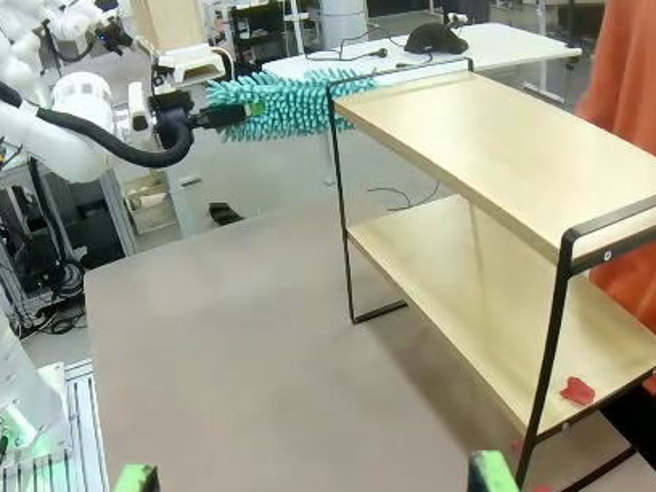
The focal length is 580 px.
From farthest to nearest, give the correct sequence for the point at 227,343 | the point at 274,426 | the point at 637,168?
the point at 227,343 > the point at 274,426 > the point at 637,168

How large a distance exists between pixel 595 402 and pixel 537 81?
4264 millimetres

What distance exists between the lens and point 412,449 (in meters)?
0.66

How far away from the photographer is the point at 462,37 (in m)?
2.32

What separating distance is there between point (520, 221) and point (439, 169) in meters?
0.11

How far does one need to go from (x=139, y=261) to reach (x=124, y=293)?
107 mm

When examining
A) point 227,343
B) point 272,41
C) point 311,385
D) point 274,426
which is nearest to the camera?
point 274,426

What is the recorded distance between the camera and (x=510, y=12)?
513.5cm

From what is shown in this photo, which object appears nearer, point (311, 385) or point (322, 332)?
point (311, 385)

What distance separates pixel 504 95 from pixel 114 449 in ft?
2.14

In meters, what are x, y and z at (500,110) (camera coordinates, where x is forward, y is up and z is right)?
(0.605, 0.149, 0.188)

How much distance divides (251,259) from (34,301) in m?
1.68

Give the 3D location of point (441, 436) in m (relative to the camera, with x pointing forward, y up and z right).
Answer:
(0.665, -0.226, 0.139)

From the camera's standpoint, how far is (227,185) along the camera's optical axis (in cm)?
332.8

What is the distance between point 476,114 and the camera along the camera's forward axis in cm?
59.8

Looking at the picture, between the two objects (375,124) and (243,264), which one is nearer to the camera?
(375,124)

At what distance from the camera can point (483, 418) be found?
2.231ft

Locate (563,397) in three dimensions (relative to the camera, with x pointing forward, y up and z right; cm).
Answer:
(49.0, -13.4, 21.7)

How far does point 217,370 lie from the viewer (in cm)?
80.2

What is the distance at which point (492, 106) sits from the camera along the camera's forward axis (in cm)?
61.4

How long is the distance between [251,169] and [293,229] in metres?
2.46

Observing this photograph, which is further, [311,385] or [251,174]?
[251,174]

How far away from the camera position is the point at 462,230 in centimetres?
74.3
